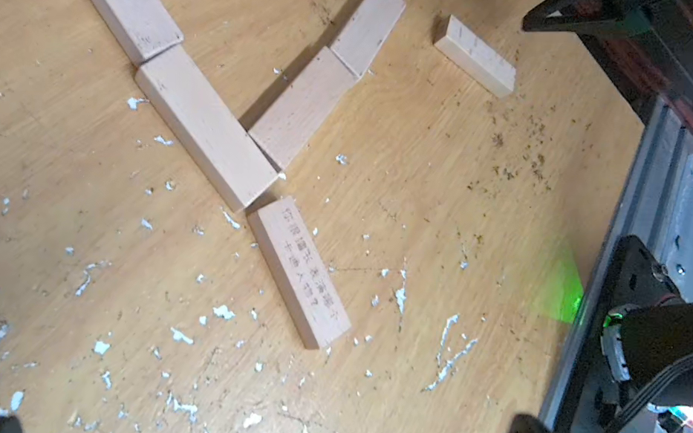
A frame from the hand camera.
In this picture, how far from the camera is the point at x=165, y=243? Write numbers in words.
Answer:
two hundred forty-three millimetres
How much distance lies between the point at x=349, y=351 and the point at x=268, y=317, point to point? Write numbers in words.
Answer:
fifty-four millimetres
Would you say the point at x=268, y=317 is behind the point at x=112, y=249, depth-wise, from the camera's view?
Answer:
yes
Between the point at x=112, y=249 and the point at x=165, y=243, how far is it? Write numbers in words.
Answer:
twenty-seven millimetres
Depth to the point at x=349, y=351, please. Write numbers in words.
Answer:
two hundred ninety-seven millimetres
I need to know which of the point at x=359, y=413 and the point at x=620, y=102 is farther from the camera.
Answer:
the point at x=620, y=102
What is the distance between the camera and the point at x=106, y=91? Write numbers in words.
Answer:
two hundred thirty-nine millimetres
